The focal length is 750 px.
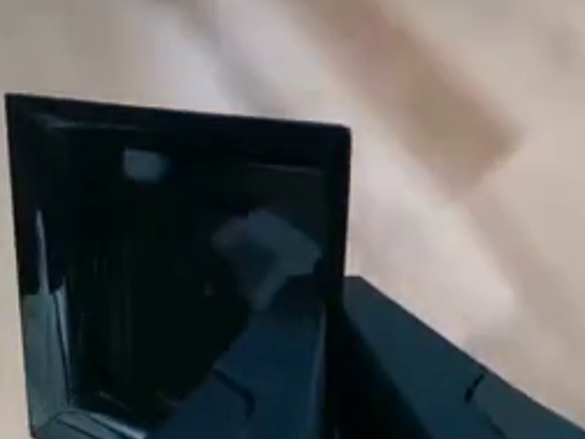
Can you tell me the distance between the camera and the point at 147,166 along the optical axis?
0.365ft

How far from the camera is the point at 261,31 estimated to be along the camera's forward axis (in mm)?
387

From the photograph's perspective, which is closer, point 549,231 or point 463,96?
point 549,231

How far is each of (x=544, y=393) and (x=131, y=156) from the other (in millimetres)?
216

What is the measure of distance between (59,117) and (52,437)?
5.4 cm

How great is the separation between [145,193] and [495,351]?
0.691ft

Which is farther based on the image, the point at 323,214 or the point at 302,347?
the point at 323,214

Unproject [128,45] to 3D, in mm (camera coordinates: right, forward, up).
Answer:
(-94, 423, 100)

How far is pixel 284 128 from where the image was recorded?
10.0 cm

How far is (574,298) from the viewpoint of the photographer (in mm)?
285

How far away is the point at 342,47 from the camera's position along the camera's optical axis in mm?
362

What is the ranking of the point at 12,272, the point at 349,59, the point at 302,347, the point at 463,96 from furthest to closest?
the point at 12,272, the point at 349,59, the point at 463,96, the point at 302,347

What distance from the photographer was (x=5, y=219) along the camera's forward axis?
419mm

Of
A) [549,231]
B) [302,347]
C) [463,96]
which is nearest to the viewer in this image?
[302,347]

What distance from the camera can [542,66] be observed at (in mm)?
318

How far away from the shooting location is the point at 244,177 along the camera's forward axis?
10.5 cm

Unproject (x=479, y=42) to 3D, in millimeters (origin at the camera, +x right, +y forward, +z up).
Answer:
(83, 333, 79)

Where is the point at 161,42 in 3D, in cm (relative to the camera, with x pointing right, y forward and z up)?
(-7.3, 41.3, 9.9)

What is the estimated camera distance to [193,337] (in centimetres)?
11.8

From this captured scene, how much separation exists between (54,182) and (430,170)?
0.752 feet

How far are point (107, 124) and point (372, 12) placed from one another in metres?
0.27

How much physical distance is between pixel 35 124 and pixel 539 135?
0.792 feet

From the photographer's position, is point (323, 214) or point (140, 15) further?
point (140, 15)
